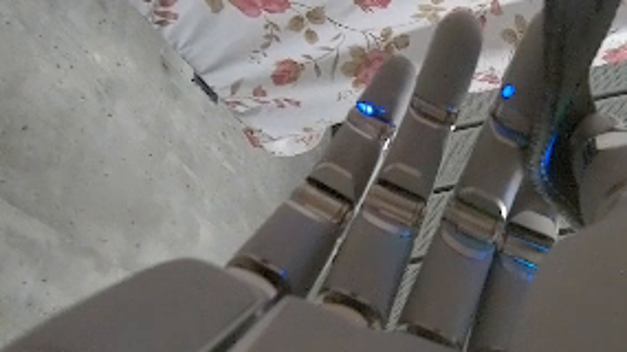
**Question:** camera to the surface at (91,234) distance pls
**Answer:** 682 mm

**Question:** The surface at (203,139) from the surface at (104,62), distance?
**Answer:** 221 mm

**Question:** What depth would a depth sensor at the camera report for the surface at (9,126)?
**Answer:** 619 mm

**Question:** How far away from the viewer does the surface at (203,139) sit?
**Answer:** 962 mm

